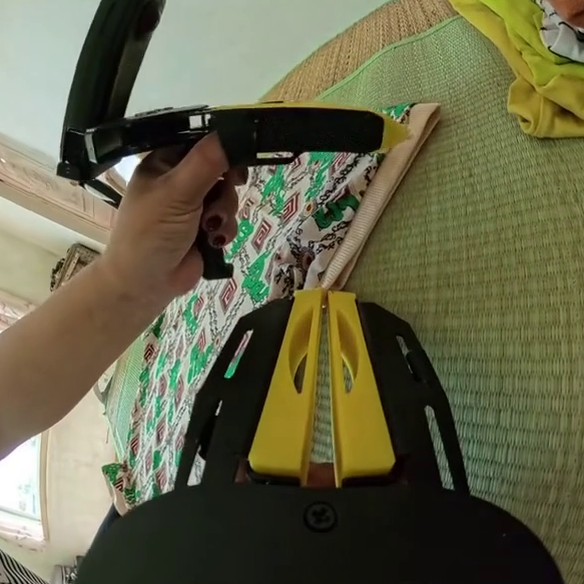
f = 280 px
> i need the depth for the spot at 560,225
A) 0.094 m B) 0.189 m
A) 0.094 m
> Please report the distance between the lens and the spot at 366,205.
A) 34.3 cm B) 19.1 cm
B) 19.1 cm
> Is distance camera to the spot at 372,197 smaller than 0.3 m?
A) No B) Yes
B) Yes
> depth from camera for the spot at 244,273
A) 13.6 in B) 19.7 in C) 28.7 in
A) 13.6 in
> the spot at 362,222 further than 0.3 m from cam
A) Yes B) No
B) No
